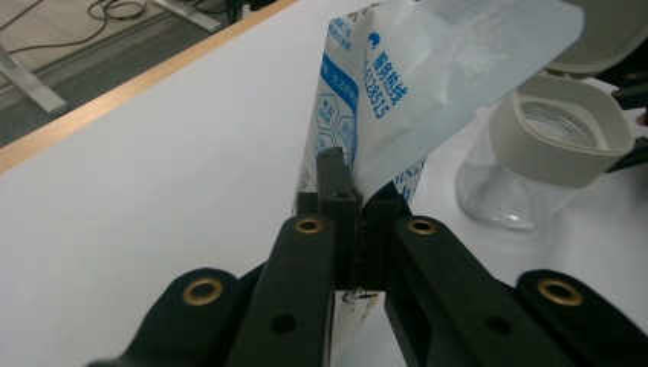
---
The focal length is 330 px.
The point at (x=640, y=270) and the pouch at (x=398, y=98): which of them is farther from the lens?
The point at (x=640, y=270).
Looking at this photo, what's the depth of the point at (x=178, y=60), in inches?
16.5 inches.
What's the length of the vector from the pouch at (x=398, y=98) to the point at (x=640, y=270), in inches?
12.4 inches.
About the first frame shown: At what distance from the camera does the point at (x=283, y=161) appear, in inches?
12.4 inches.
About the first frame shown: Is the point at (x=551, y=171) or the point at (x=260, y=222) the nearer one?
The point at (x=551, y=171).
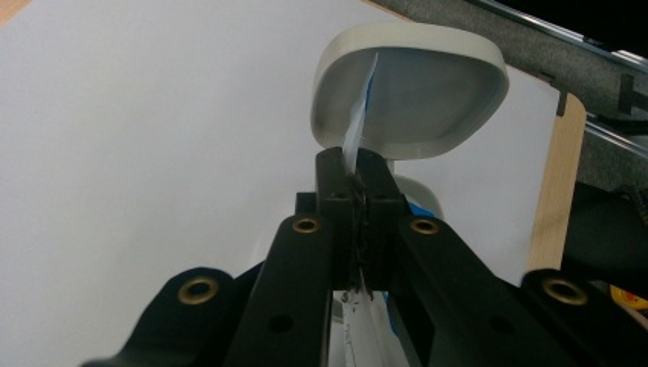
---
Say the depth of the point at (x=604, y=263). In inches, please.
12.3 inches.
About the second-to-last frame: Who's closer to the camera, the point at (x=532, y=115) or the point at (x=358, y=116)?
The point at (x=358, y=116).
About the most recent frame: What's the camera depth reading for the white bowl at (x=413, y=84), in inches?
5.2 inches.
